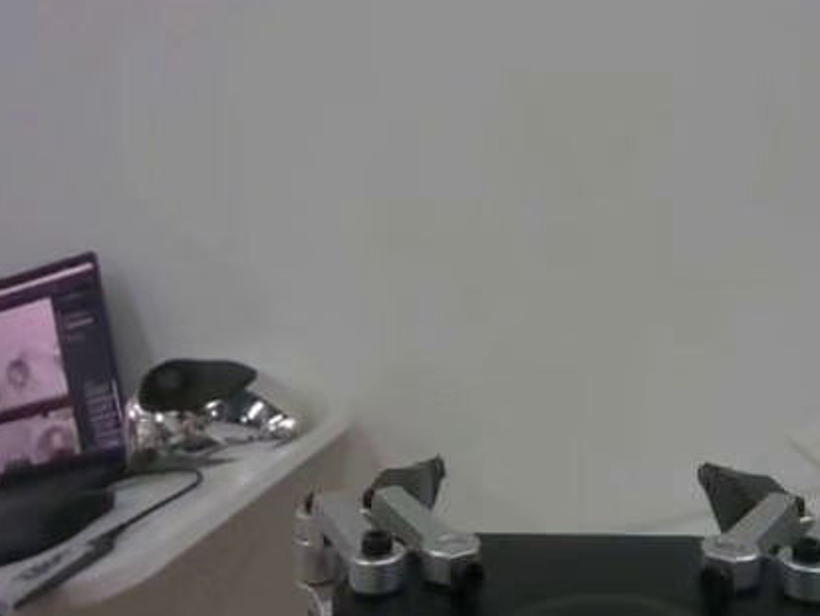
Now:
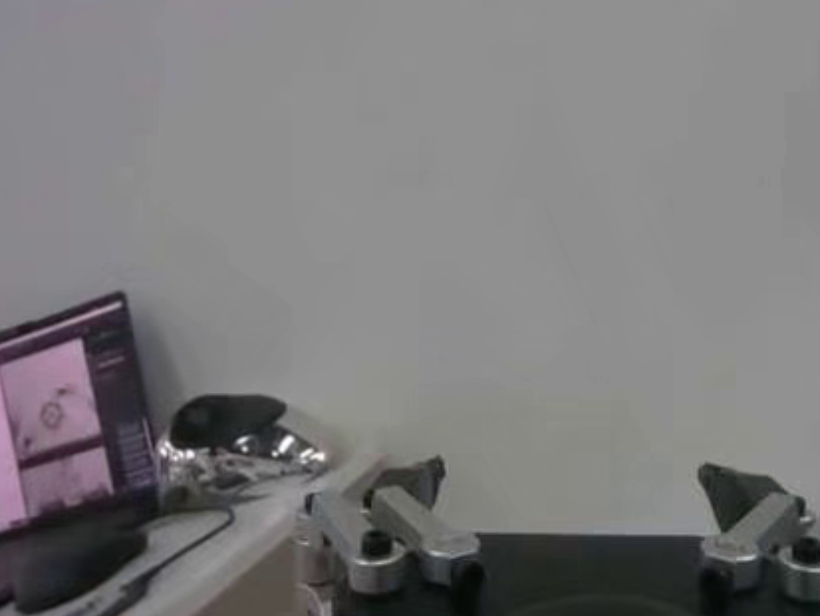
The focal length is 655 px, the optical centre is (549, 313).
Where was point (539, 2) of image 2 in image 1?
out of view
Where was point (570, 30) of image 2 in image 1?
[549, 14]
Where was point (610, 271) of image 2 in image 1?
[579, 253]
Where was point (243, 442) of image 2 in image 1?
[212, 406]
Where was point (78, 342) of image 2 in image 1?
[46, 302]
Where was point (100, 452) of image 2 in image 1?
[67, 412]
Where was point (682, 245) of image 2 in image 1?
[649, 231]
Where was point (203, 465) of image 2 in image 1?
[172, 429]
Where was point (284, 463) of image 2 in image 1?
[253, 429]
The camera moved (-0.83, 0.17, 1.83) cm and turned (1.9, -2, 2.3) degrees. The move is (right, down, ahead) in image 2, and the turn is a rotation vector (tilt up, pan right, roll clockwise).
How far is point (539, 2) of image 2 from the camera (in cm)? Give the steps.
Match in image 1: out of view, so can't triangulate
Depth ≈ 62.3 cm
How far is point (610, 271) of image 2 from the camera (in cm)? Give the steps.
Match in image 1: (579, 253)
Lens distortion: small
Corrected for the turn = (579, 253) rotated by (-1.9, 2, -2.3) degrees = (600, 273)
Disparity in x = 600 - 610 = -10 px
Pixels from centre = 600 - 549 = 51 px
Depth = (focal length * move right - pixels from centre * move ahead) / disparity = (655 * (-0.83) - 51 * 1.83) / (-10) = (-543.65 - 93.33) / (-10) = -636.98 / (-10) = 63.7 cm
